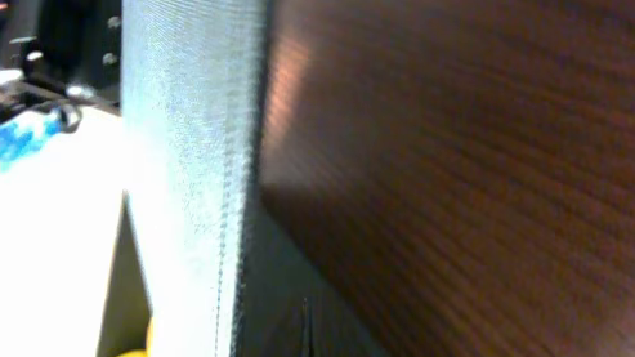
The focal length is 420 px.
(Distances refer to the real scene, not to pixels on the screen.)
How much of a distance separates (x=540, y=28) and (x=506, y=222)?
59mm

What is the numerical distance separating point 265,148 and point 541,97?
17.5cm

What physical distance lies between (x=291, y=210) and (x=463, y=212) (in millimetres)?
112

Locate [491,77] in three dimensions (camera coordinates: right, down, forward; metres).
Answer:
(0.057, -0.033, 0.138)

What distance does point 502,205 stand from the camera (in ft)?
0.43

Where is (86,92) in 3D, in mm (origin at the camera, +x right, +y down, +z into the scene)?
(-125, -47, 220)

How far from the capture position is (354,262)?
0.610 feet

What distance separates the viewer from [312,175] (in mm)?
220

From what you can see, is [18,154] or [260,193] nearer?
[260,193]

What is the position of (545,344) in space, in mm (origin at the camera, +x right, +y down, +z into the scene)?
(62, 46, 117)

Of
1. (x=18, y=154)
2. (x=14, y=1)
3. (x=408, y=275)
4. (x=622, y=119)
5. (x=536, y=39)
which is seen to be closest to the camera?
(x=622, y=119)

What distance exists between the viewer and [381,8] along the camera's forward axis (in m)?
0.18

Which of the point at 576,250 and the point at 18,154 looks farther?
the point at 18,154

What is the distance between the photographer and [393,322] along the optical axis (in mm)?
164

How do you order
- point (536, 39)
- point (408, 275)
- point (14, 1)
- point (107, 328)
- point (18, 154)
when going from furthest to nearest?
point (18, 154)
point (107, 328)
point (14, 1)
point (408, 275)
point (536, 39)

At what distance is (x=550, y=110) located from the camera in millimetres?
121

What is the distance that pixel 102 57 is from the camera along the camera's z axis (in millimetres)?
224

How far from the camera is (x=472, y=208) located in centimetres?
14.0

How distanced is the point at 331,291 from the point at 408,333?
0.160 feet

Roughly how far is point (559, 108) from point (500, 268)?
0.05 metres

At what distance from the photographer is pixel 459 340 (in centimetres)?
14.0

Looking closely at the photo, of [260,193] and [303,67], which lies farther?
[260,193]

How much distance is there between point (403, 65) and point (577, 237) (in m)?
0.09
